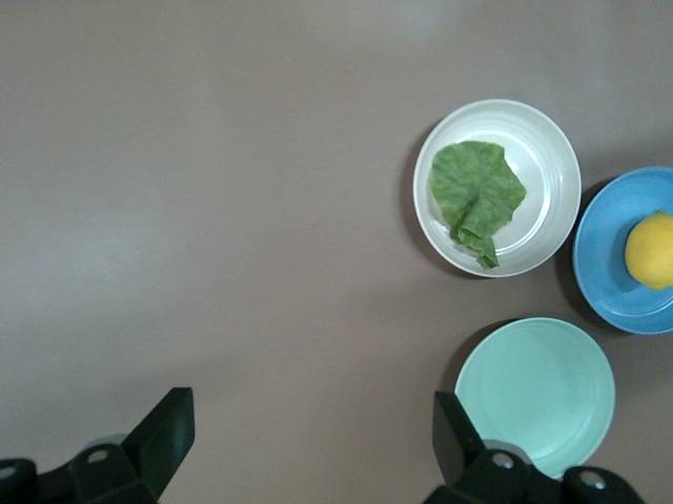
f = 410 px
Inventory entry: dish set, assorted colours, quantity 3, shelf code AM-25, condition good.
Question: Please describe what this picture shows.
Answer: A robot gripper's two black fingers are seen over a plain greyish surface with a white dish holding a green leaf, a blue dish holding a yellow lemon-like item, and a mint green dish.

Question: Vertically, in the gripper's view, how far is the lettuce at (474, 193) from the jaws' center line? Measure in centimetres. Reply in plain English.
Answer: According to the wrist camera, the lettuce at (474, 193) sits relative to the claw's center line at 10.7 cm up.

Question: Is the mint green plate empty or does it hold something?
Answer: The mint green plate is empty.

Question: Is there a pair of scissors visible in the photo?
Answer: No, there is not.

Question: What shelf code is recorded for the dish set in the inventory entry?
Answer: AM-25

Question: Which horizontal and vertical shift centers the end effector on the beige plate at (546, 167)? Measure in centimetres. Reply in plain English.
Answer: In the plane perpendicular to the gripper's axis, the tool must move to align with the beige plate at (546, 167) by 25.0 cm to the right and 13.9 cm up.

